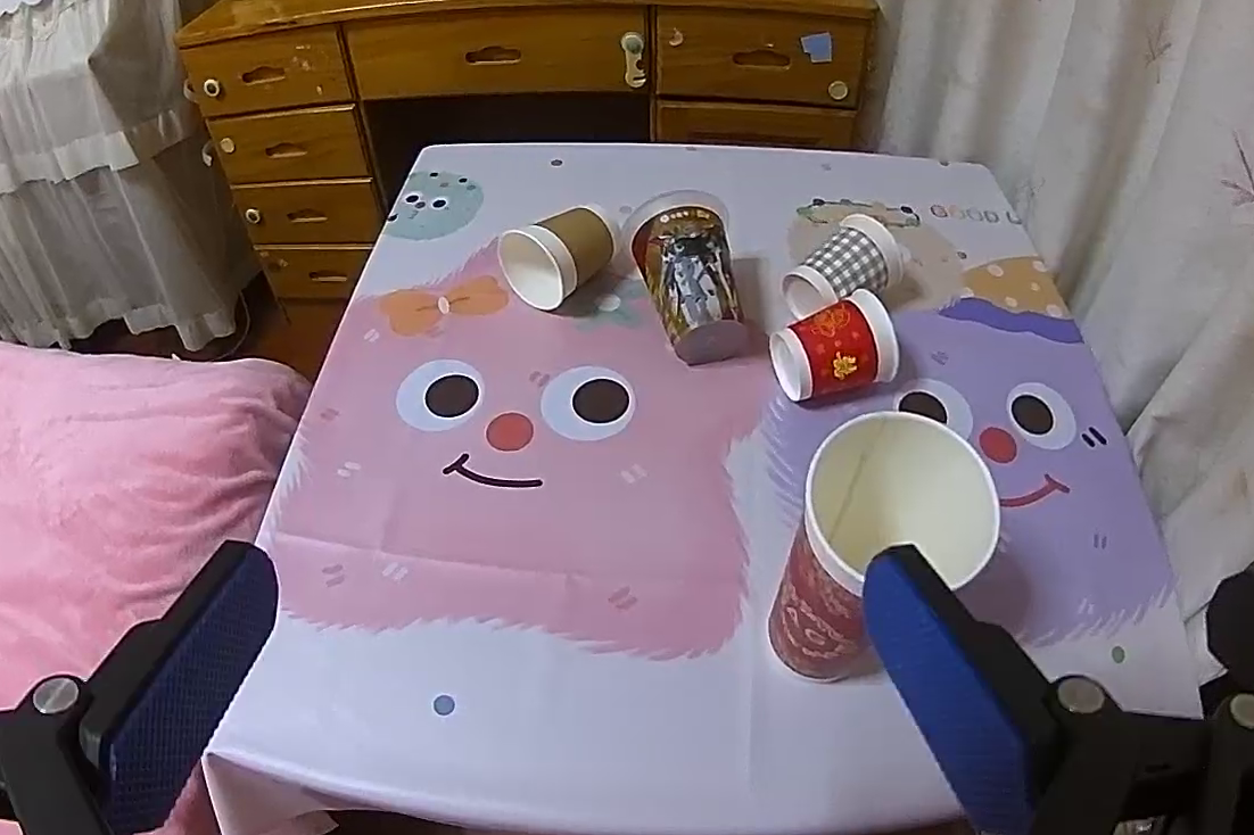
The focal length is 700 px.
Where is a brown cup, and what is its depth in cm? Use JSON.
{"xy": [683, 254], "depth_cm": 54.5}
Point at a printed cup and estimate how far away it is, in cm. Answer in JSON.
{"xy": [544, 259], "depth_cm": 58.6}
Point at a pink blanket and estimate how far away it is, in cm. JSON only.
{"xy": [38, 496], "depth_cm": 63.3}
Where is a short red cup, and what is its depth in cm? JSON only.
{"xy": [841, 347], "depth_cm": 48.8}
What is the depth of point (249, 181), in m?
1.331
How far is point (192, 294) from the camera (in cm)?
143.1
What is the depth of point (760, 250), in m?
0.655
